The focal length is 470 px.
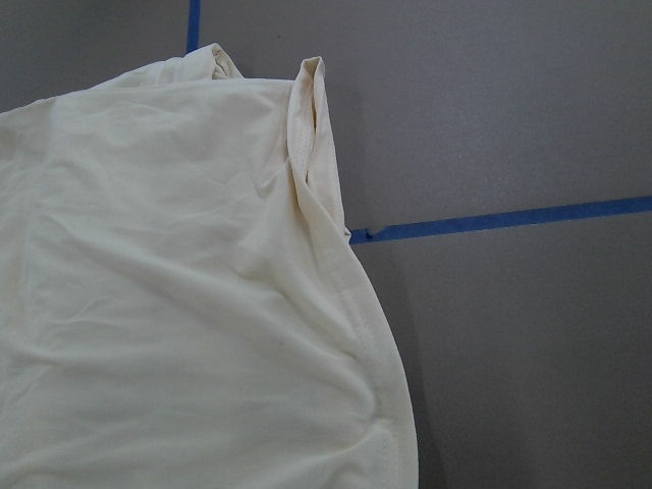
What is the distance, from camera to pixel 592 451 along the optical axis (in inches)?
9.56

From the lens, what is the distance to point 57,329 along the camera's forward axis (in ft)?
0.958

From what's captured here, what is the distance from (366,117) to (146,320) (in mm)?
205

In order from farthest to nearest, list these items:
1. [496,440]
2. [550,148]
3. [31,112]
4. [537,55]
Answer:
1. [31,112]
2. [537,55]
3. [550,148]
4. [496,440]

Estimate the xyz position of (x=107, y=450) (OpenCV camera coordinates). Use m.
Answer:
(-0.121, 0.114, 0.258)

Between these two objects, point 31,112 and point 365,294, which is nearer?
point 365,294

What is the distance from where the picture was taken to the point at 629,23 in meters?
0.343

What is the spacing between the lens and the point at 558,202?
0.297m

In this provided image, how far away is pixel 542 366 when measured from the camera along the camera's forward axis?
0.262 meters

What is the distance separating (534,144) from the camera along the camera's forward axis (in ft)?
1.035

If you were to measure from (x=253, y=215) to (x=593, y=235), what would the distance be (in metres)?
0.217

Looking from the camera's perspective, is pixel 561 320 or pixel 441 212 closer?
pixel 561 320

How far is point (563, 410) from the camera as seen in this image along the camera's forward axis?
0.827 feet

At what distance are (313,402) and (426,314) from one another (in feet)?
0.276

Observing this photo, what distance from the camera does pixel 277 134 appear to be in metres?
0.345

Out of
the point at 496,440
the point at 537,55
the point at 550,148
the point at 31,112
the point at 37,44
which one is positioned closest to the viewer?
the point at 496,440

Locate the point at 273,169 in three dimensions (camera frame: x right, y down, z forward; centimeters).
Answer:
(-3.8, -5.2, 33.3)

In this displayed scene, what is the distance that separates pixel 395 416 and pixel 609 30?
31.4 cm

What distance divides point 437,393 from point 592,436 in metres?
0.081

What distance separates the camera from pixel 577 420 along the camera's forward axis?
0.819ft

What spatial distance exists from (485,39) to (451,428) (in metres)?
0.278

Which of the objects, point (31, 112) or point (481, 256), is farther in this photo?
point (31, 112)

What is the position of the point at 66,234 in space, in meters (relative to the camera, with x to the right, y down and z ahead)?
(-0.178, -0.006, 0.321)
